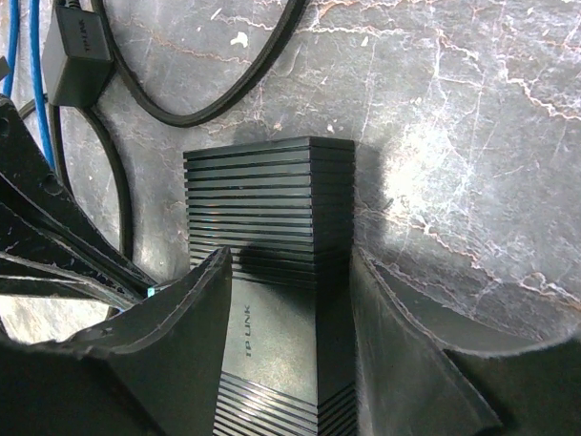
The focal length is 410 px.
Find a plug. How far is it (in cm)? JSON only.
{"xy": [75, 58], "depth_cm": 23.2}
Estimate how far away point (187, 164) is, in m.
0.17
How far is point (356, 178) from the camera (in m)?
0.15
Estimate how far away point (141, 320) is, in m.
0.08
